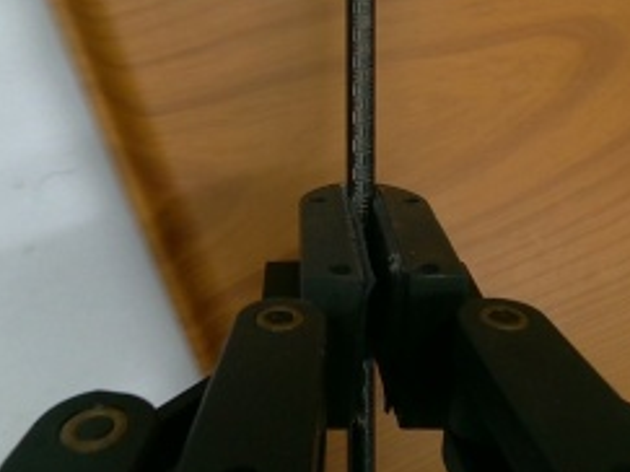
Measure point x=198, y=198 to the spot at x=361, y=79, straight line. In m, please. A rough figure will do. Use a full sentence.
The spot at x=361, y=79 lies at a distance from point x=198, y=198 of about 0.04 metres.
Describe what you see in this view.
My black gripper is closed around a thin, dark, straight item that extends out past the fingertips. Behind it is a brown wood-grain surface with an edge running along the left side. Beyond that edge is a pale, whitish-gray area.
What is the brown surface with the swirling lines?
A wooden or wood-look surface, like a tabletop.
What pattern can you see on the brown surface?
It has a wood grain pattern of darker curved lines and streaks.
